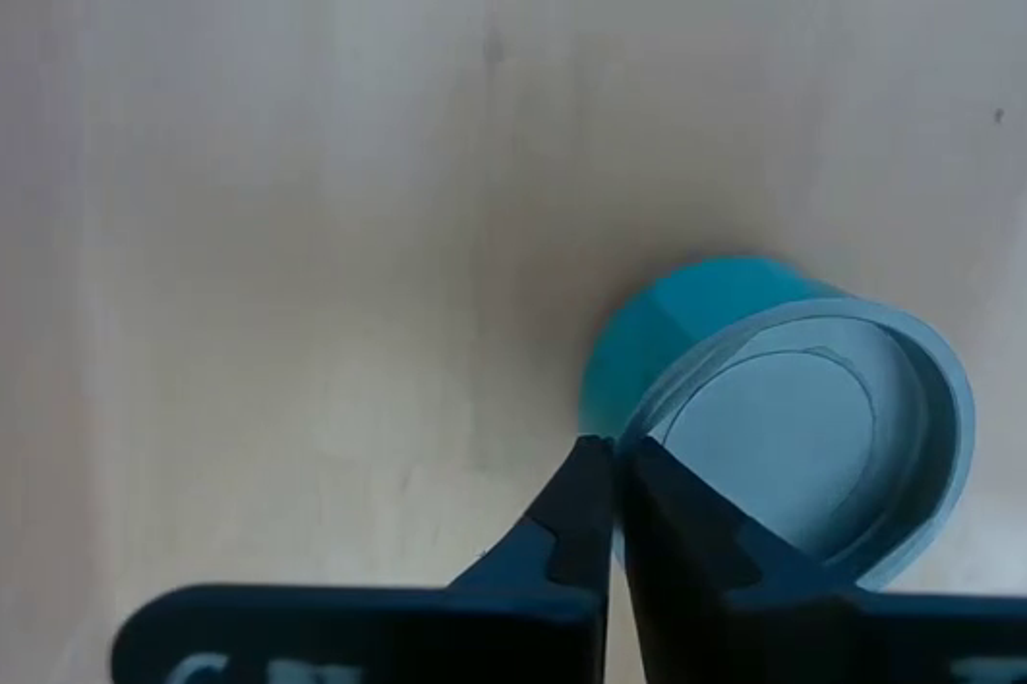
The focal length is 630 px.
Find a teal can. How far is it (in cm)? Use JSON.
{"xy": [799, 389], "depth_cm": 12.5}
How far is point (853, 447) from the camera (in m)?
0.130
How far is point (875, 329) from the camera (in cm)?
12.0
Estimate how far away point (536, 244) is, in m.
0.128
